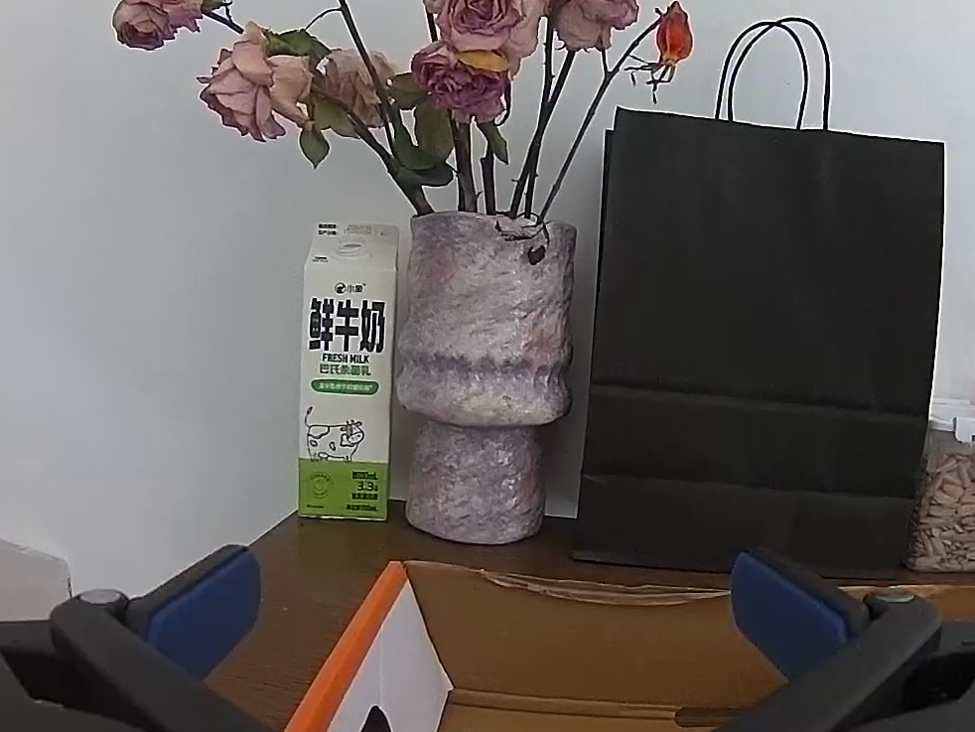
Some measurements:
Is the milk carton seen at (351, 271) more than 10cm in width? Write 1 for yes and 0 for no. 0
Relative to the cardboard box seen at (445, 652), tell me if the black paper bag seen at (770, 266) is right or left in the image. right
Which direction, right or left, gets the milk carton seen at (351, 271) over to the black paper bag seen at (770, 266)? right
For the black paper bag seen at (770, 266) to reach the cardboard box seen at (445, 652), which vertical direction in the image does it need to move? down
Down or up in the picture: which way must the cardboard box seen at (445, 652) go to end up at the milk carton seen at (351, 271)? up
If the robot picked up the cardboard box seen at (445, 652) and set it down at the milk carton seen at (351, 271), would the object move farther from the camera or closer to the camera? farther
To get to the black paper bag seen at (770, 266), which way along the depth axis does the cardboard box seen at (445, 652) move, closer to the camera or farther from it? farther
